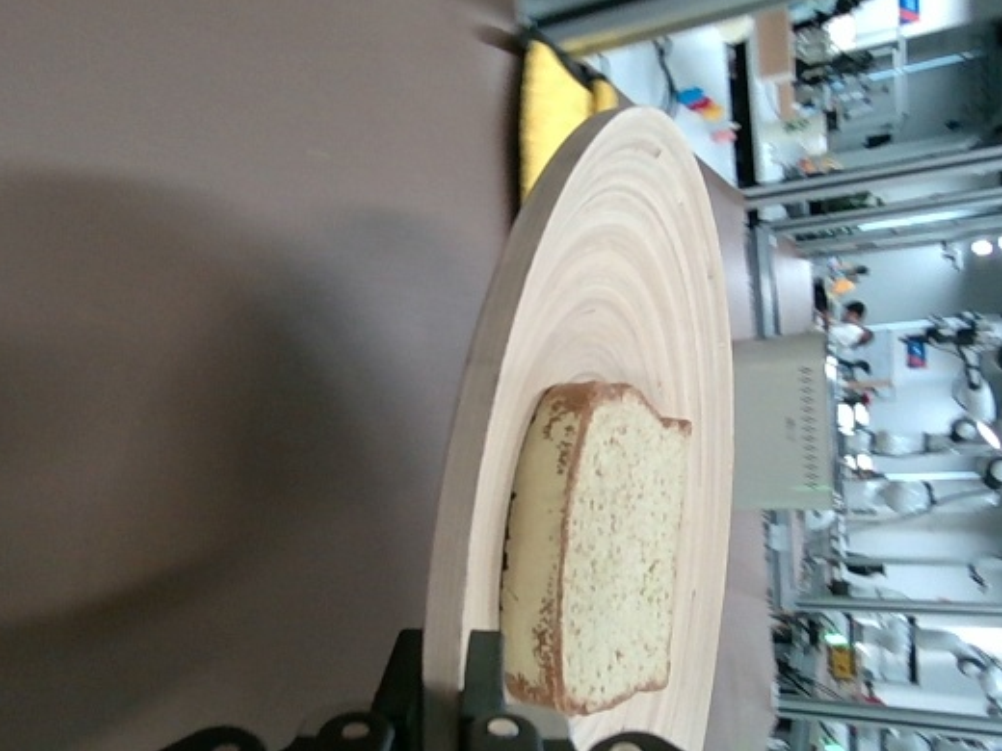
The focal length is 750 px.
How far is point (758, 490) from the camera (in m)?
1.06
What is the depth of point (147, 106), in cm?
24.1
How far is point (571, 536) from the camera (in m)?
0.21
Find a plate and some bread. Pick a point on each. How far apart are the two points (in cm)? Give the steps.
Plate: pixel (613, 239), depth ≈ 24.6 cm
Bread: pixel (613, 547), depth ≈ 23.7 cm
Gap in the image plane ≈ 10.0 cm
Depth gap = 24.6 - 23.7 = 0.9 cm
Straight-line distance = sqrt(gap in the image plane^2 + depth gap^2) = sqrt(10.0^2 + 0.9^2) = 10.0 cm
